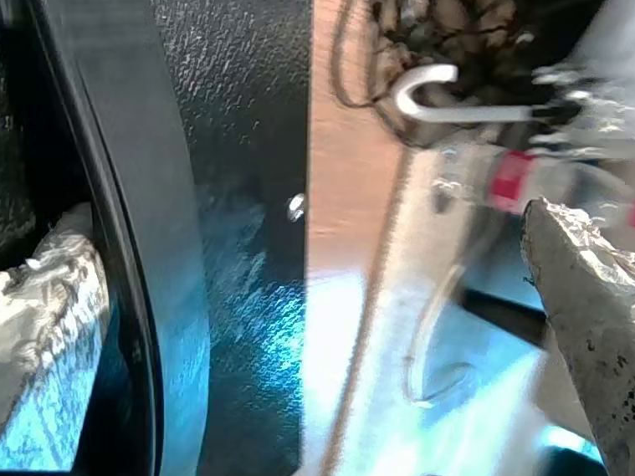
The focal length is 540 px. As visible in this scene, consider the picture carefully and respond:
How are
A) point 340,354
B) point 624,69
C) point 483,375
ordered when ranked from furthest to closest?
point 483,375
point 340,354
point 624,69

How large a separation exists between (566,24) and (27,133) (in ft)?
1.41

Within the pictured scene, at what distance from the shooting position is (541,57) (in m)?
0.47

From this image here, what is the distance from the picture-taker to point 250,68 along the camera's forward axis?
0.28 meters

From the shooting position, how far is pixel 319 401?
0.54 meters

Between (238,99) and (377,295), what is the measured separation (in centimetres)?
32.1

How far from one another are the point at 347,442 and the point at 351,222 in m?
0.28

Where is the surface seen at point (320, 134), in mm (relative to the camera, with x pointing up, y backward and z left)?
(79, -414, -2)

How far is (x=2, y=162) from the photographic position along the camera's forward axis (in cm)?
19.8

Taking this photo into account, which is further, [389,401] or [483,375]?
[483,375]

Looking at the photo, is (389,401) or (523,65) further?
(389,401)

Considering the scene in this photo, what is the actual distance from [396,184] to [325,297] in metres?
0.13

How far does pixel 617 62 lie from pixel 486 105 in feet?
0.34

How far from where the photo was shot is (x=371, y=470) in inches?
27.26

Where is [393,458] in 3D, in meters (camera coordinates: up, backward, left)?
(-0.297, -0.730, -0.101)

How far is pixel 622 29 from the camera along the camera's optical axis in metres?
0.41

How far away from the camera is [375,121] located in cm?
46.4

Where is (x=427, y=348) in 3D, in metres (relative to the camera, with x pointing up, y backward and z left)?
(-0.139, -0.687, -0.137)

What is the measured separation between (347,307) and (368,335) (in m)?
0.07

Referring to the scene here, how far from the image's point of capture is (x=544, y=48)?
469 mm

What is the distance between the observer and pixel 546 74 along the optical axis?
0.45 metres

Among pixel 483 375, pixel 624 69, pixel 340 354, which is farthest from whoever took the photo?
pixel 483 375
